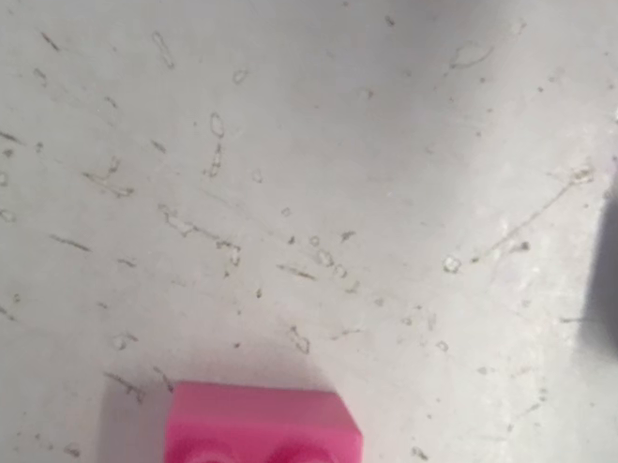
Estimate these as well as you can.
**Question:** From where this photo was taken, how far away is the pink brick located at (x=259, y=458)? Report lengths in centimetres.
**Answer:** 10 cm.

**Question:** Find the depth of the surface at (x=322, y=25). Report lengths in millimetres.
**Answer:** 116 mm.

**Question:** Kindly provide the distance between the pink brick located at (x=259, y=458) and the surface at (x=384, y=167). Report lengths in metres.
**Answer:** 0.05 m.

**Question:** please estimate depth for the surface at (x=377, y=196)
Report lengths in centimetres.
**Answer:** 12 cm.

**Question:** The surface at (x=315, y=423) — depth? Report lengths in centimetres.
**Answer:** 10 cm.

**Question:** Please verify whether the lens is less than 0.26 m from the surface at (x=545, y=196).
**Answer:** Yes.

